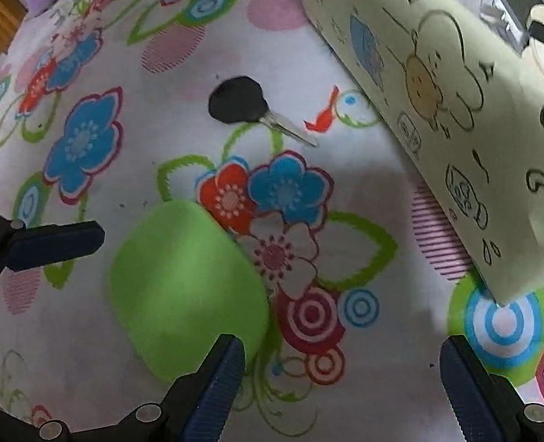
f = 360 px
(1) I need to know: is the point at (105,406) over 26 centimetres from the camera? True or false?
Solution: False.
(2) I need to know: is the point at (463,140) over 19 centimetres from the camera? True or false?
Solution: False.
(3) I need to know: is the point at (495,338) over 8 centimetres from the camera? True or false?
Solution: True.
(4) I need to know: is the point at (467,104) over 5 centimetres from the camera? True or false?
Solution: True.
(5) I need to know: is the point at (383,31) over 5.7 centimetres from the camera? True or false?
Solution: True.
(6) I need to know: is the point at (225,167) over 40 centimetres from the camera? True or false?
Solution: False.
